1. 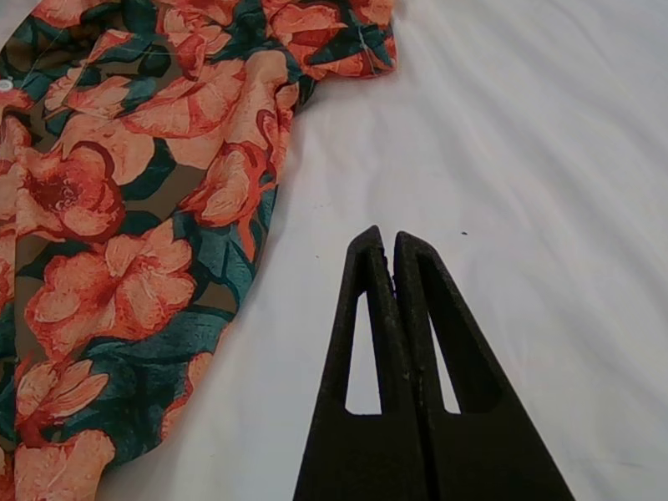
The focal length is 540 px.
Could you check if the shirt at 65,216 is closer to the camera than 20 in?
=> Yes
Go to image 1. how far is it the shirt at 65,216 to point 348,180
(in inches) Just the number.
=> 7.5
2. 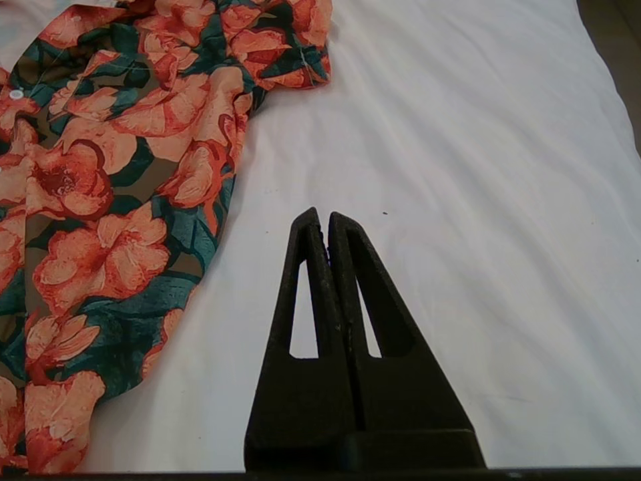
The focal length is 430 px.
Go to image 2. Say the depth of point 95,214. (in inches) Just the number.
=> 13.2
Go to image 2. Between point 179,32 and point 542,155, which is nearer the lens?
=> point 542,155
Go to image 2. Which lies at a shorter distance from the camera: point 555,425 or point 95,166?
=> point 555,425
